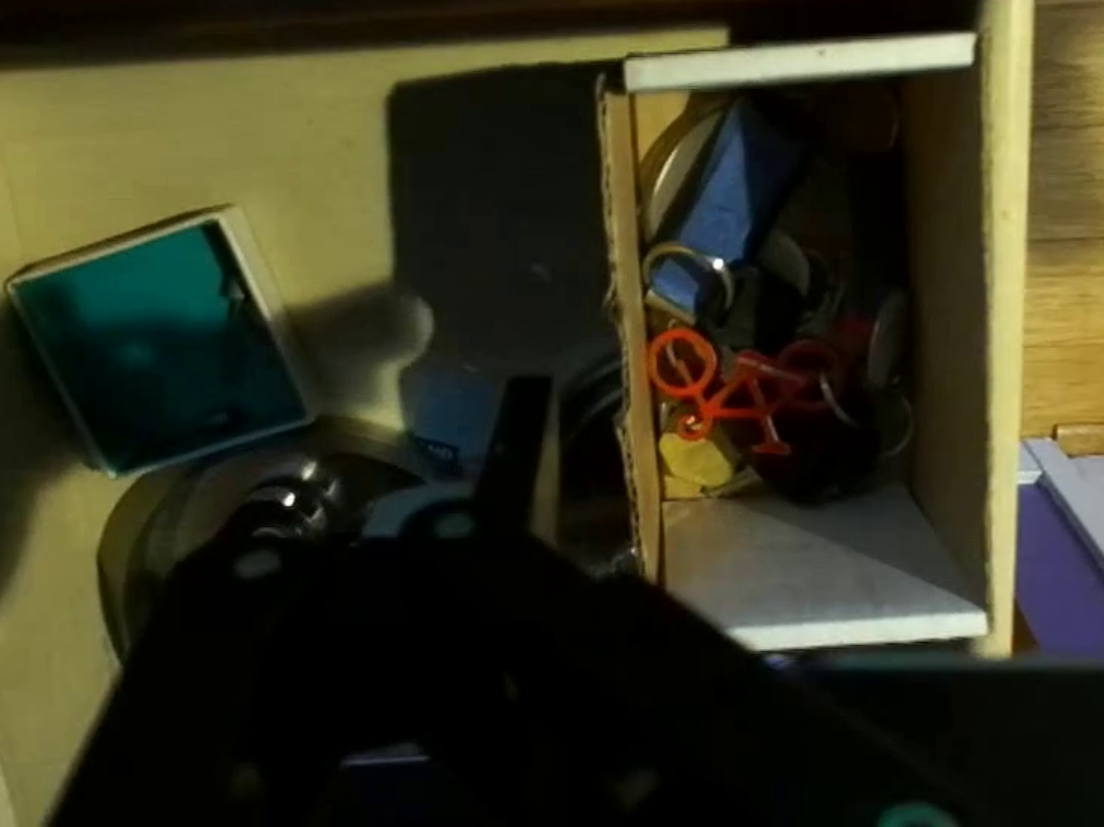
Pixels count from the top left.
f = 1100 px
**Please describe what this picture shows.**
In a dimly lit scene, a dark gripper is positioned above a pale surface with a teal-topped box, a shiny rounded object and an open compartment of small items, including a red bicycle-shaped piece.

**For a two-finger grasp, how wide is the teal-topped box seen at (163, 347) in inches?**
2.7 inches

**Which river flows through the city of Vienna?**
The Danube

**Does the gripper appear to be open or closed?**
It is too dark to tell with certainty whether the gripper is open or closed.

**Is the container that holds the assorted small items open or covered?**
The container is open, so its contents are visible.

